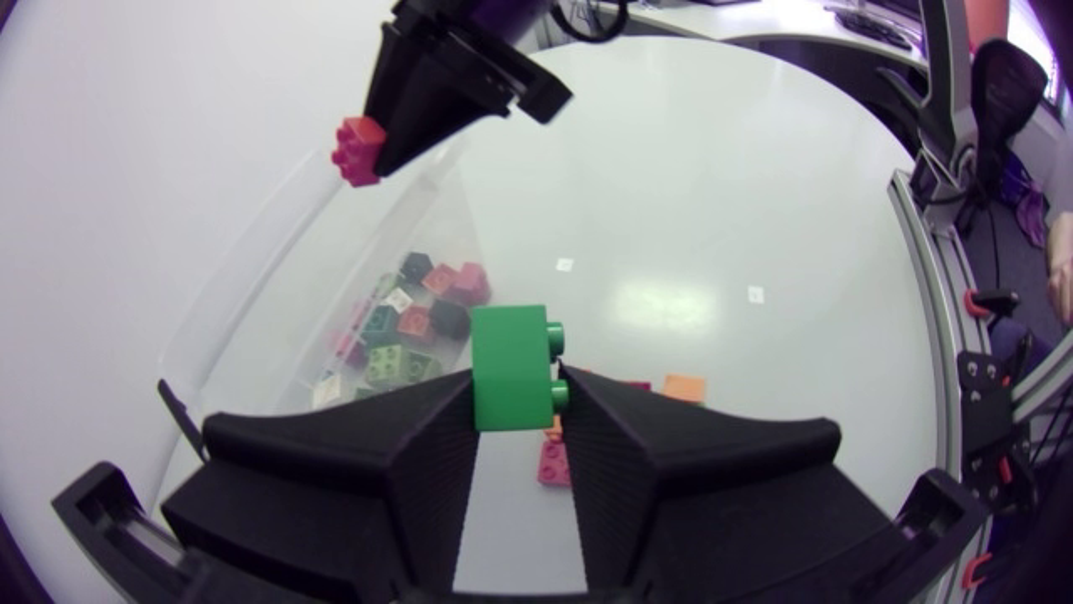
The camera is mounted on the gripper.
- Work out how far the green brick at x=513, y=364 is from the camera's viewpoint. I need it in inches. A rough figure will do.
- 3 in.
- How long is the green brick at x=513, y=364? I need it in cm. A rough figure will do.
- 3 cm.
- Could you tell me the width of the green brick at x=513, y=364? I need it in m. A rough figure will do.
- 0.02 m.
